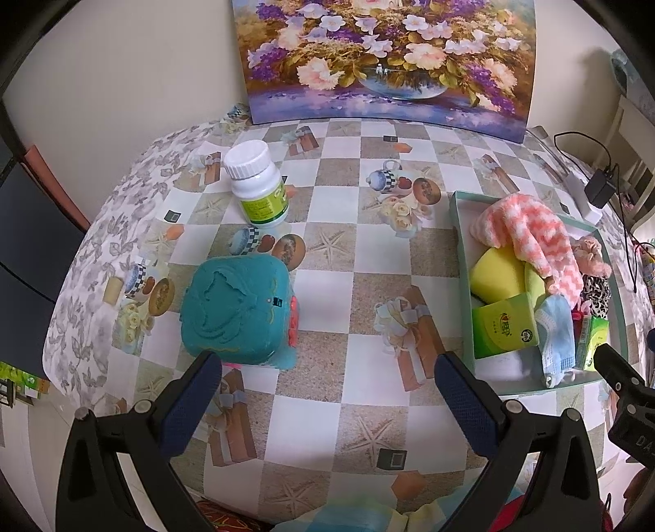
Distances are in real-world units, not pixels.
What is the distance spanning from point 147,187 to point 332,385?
0.527 metres

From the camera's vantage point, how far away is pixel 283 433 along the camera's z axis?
0.639ft

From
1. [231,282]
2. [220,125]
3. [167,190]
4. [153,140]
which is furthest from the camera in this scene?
[153,140]

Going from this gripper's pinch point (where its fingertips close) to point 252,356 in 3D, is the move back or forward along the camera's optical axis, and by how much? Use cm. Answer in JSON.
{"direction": "forward", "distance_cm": 2.1}

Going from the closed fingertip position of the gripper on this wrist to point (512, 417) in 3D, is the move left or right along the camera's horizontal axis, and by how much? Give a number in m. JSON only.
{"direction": "right", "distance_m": 0.060}

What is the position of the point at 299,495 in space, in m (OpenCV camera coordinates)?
(-0.025, 0.192, 0.163)

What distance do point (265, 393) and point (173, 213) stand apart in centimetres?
30.3

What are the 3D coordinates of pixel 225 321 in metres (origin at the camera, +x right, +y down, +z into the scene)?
(-0.067, 0.027, 0.157)

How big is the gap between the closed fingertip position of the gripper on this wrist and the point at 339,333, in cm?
10.7

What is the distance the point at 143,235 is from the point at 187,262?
0.145m

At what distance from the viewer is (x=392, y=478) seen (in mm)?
165

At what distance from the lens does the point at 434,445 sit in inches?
6.88

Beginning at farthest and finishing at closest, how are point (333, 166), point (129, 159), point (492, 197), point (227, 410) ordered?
point (129, 159) → point (333, 166) → point (492, 197) → point (227, 410)

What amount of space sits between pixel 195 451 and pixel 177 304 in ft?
0.565

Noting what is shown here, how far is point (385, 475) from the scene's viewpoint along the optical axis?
0.548ft

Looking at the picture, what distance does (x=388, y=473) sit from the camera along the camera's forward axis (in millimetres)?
168

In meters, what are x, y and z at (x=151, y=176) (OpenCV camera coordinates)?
(-0.393, -0.236, 0.427)

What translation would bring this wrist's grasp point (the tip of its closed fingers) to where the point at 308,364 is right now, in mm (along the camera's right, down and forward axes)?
(-17, 43, 95)

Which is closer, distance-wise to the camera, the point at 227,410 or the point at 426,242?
the point at 227,410

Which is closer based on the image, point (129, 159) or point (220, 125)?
point (220, 125)

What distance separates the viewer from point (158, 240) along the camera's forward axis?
12.11 inches

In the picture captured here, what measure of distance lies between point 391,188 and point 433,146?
0.464 ft

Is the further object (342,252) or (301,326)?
(342,252)

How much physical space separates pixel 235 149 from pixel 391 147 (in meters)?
0.252

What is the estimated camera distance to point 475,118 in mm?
356

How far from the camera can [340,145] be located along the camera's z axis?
1.219 ft

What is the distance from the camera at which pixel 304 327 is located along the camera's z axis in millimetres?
242
